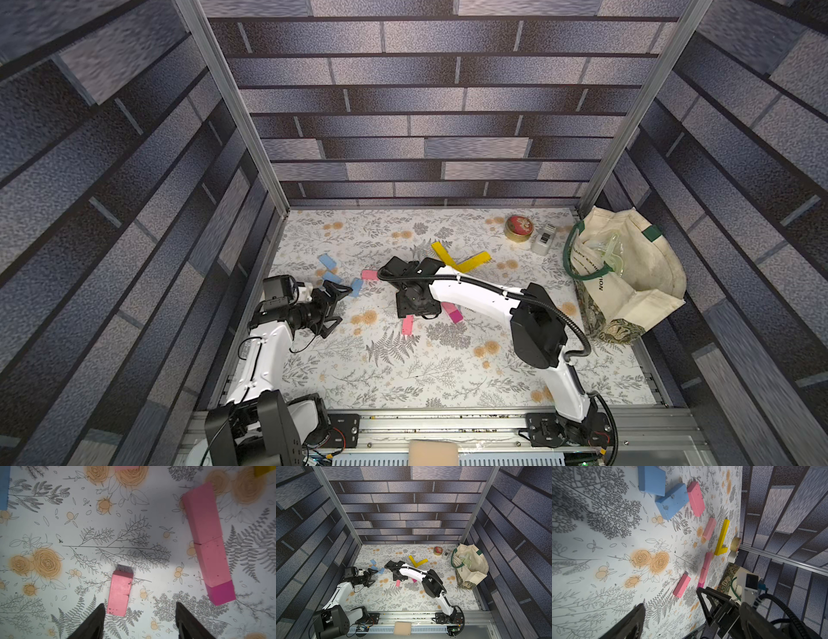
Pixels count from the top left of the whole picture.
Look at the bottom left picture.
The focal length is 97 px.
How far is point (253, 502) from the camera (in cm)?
12.5
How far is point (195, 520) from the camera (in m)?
0.116
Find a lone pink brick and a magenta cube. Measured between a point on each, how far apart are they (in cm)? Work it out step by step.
Lone pink brick: at (120, 594), depth ≈ 13.8 cm
Magenta cube: at (221, 593), depth ≈ 13.5 cm
Difference in the image plane ≈ 14.1 cm
Depth difference = 13.8 − 13.5 = 0.3 cm
Distance = √(difference in the image plane² + depth difference²) = √(14.1² + 0.3²) = 14.1 cm
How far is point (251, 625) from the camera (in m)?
0.164
